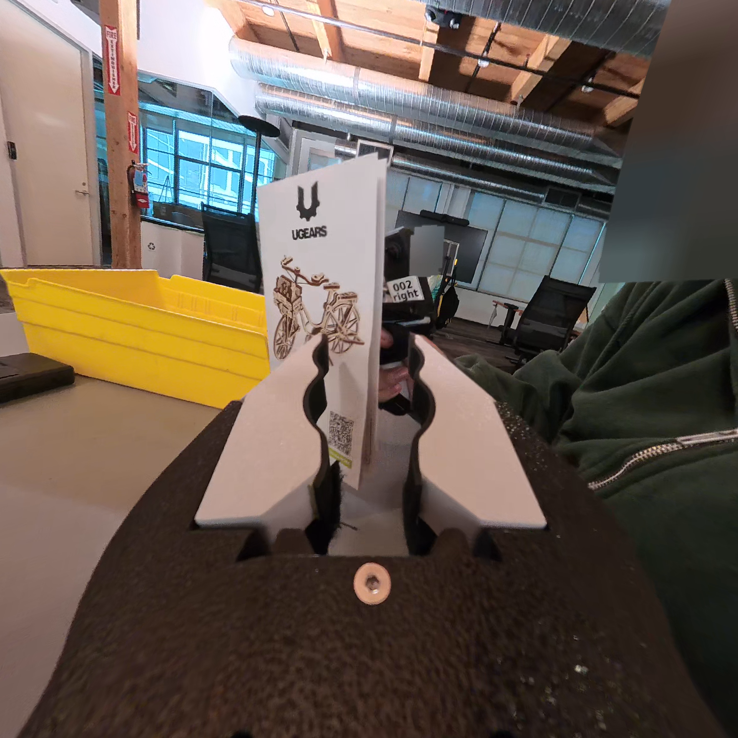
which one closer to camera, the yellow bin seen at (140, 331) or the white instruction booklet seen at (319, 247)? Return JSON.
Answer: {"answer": "white instruction booklet"}
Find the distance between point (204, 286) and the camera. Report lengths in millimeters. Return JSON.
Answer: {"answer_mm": 507}
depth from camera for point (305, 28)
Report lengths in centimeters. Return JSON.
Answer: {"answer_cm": 393.9}
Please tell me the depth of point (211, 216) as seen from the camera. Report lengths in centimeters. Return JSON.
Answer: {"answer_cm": 203.6}
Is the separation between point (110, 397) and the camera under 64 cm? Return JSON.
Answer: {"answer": true}
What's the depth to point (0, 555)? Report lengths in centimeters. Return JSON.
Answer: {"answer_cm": 17.0}
